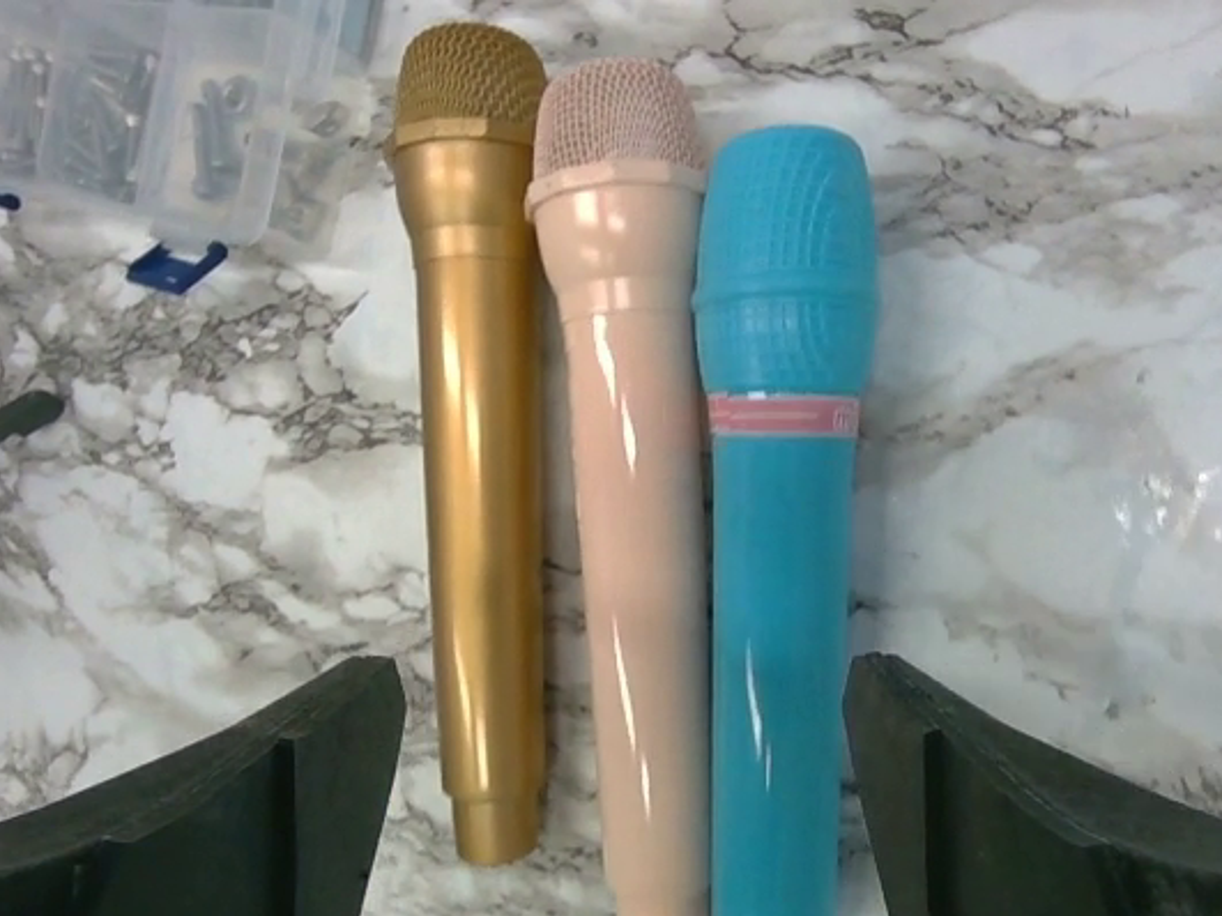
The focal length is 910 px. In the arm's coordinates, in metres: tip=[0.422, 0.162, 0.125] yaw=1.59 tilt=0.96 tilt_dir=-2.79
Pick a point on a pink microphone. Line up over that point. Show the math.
Pink microphone: at (615, 194)
Where the gripper would land: (762, 643)
Error right in the picture ~ -0.029 m
Error up in the picture ~ 0.107 m
Picture right, in the arm's axes = (cos(yaw), sin(yaw)) = (cos(1.59), sin(1.59)) = (-0.019, 1.000)
Picture up, in the arm's axes = (-sin(yaw), cos(yaw)) = (-1.000, -0.019)
Move = error right * picture right + error up * picture up = -0.029 * (-0.019, 1.000) + 0.107 * (-1.000, -0.019) = (-0.106, -0.031) m
New position = tip + move = (0.422, 0.162) + (-0.106, -0.031) = (0.316, 0.131) m
Distance to move = sqrt((-0.106)**2 + (-0.031)**2) = 0.110 m
Already lined up (within 0.02 m)? 0.110 >= 0.02, so no
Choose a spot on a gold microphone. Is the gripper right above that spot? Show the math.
Gold microphone: at (472, 81)
Where the gripper would land: (762, 643)
Error right in the picture ~ -0.072 m
Error up in the picture ~ 0.145 m
Picture right, in the arm's axes = (cos(yaw), sin(yaw)) = (cos(1.59), sin(1.59)) = (-0.019, 1.000)
Picture up, in the arm's axes = (-sin(yaw), cos(yaw)) = (-1.000, -0.019)
Move = error right * picture right + error up * picture up = -0.072 * (-0.019, 1.000) + 0.145 * (-1.000, -0.019) = (-0.144, -0.075) m
New position = tip + move = (0.422, 0.162) + (-0.144, -0.075) = (0.278, 0.087) m
Distance to move = sqrt((-0.144)**2 + (-0.075)**2) = 0.162 m
Lined up (within 0.02 m)? 0.162 >= 0.02, so no
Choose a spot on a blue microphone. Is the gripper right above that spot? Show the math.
Blue microphone: at (788, 235)
Where the gripper would land: (762, 643)
Error right in the picture ~ 0.012 m
Error up in the picture ~ 0.092 m
Picture right, in the arm's axes = (cos(yaw), sin(yaw)) = (cos(1.59), sin(1.59)) = (-0.019, 1.000)
Picture up, in the arm's axes = (-sin(yaw), cos(yaw)) = (-1.000, -0.019)
Move = error right * picture right + error up * picture up = 0.012 * (-0.019, 1.000) + 0.092 * (-1.000, -0.019) = (-0.092, 0.010) m
New position = tip + move = (0.422, 0.162) + (-0.092, 0.010) = (0.330, 0.172) m
Distance to move = sqrt((-0.092)**2 + 0.010**2) = 0.093 m
Lined up (within 0.02 m)? 0.093 >= 0.02, so no
